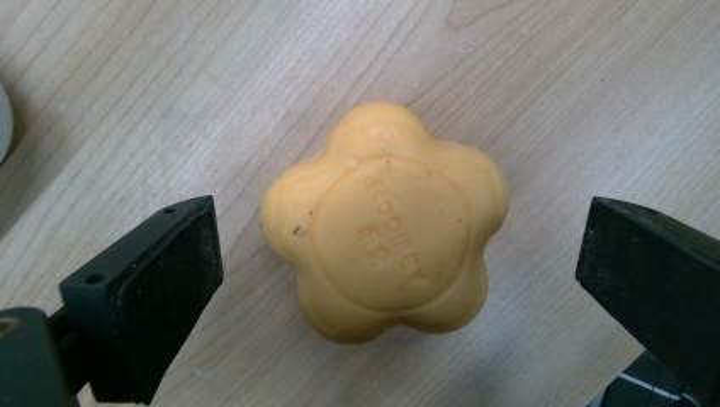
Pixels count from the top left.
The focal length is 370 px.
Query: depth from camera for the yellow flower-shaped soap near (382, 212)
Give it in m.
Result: Roughly 0.087 m.
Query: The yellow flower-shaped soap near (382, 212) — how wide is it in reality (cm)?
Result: Roughly 6.1 cm.
